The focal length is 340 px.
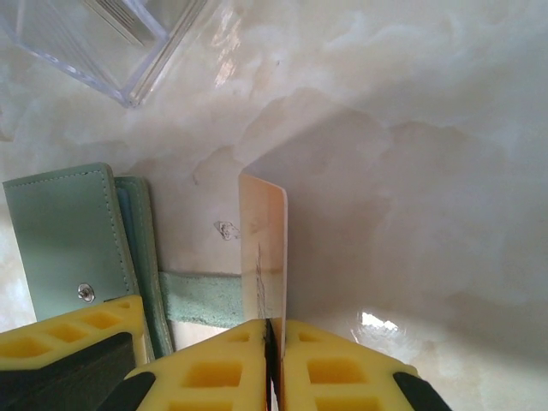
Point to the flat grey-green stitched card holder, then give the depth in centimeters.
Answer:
(67, 231), 14.0 centimeters

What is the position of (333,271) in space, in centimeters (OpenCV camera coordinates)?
(1.9, 2.0, 10.8)

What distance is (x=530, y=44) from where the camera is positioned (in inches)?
2.99

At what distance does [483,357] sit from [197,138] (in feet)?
0.370

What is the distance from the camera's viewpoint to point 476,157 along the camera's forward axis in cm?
8.5

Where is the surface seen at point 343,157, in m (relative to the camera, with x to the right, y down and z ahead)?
(0.021, -0.015, 0.100)

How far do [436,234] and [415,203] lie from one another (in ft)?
0.033

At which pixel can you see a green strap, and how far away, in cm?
[201, 298], 13.4 cm

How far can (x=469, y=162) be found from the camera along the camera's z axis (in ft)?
0.281

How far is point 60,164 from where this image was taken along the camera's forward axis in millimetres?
159

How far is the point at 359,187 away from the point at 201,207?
5.9 centimetres

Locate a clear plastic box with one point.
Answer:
[111, 43]

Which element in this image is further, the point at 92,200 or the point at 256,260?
the point at 92,200

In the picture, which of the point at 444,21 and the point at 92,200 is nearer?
the point at 444,21

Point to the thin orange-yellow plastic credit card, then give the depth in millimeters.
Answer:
(265, 257), 102 millimeters

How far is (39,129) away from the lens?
16.1cm

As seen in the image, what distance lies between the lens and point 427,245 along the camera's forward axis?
9.4cm

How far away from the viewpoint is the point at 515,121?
0.080 meters

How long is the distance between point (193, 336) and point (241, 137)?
3.39 inches

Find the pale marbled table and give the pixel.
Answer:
(411, 128)

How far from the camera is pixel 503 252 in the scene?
86mm
